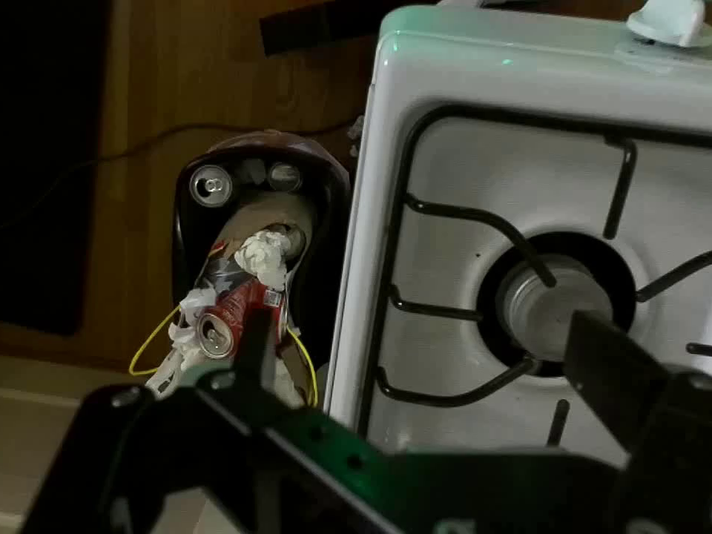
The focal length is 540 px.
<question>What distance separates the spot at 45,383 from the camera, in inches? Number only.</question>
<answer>51.8</answer>
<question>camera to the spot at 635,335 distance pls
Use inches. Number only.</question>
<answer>14.5</answer>
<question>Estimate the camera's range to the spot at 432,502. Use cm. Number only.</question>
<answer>7.5</answer>
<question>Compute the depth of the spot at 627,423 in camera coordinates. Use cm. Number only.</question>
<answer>13.4</answer>
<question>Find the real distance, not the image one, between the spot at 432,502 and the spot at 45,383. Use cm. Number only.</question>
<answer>149.6</answer>
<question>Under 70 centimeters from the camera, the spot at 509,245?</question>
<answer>yep</answer>
